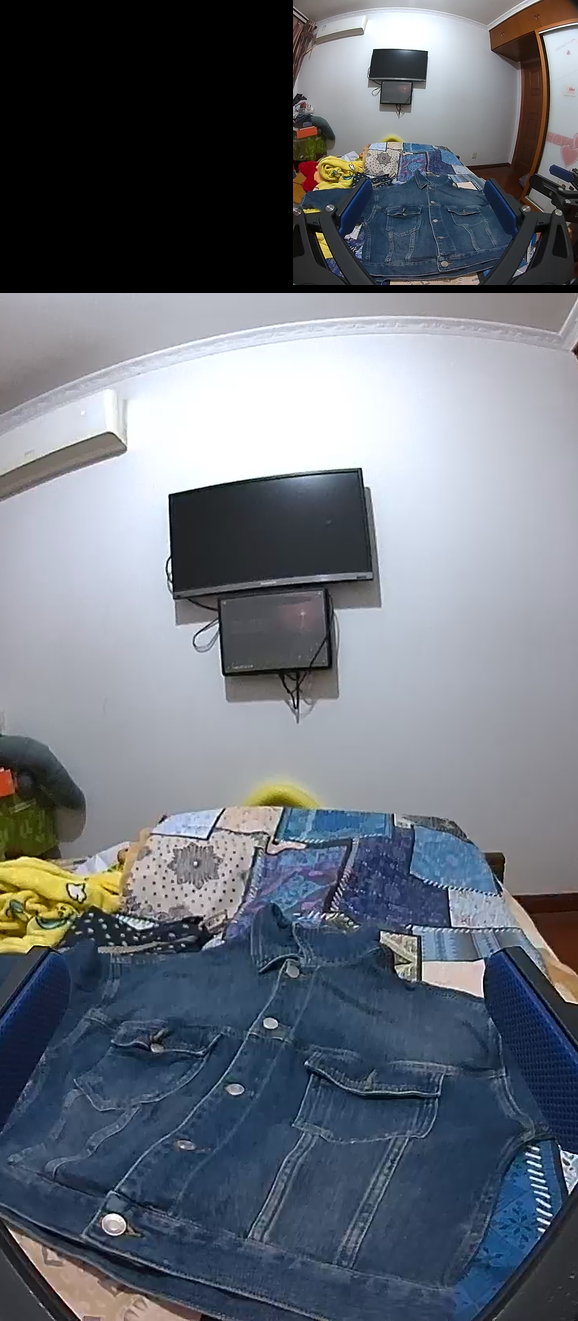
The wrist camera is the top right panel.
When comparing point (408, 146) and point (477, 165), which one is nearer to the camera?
point (408, 146)

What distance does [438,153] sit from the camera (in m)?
1.004

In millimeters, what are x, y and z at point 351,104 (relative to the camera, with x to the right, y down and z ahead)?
(-1075, -499, 1431)

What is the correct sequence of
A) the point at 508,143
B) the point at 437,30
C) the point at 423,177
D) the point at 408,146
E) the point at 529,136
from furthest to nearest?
the point at 508,143 > the point at 529,136 > the point at 437,30 > the point at 408,146 > the point at 423,177

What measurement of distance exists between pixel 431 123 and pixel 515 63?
194.8cm

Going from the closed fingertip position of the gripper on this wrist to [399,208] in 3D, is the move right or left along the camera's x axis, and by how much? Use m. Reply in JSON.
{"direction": "left", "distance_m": 0.117}

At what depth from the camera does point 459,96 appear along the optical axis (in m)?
1.747

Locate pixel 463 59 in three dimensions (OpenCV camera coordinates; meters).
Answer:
(0.412, -1.178, 1.618)

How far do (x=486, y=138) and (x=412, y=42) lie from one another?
5.875 feet

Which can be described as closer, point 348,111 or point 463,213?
point 463,213

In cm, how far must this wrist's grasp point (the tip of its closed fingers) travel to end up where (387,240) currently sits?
29.8

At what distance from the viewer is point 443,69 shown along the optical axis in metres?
1.599

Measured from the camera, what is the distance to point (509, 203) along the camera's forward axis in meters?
0.074

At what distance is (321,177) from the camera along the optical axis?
0.486 meters

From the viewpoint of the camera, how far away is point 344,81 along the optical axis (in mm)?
1321

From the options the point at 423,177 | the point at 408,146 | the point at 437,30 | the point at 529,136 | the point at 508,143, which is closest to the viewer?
the point at 423,177

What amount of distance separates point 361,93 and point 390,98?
42.0 centimetres

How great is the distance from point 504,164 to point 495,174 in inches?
18.08

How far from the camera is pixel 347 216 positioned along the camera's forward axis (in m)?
0.062

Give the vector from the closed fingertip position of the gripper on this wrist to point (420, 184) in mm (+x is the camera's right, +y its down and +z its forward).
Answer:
(-54, 150, 440)

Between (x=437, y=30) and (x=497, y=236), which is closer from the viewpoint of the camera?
(x=497, y=236)

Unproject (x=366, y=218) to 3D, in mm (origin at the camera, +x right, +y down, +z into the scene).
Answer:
(-231, 260, 360)

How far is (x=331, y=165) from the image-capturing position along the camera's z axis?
0.520 meters

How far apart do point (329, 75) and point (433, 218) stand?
202.4 cm

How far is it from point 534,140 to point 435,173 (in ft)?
5.884

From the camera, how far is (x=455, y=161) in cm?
105.8

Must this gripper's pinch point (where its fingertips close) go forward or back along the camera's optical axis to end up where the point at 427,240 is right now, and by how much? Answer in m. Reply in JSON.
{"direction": "forward", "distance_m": 0.141}
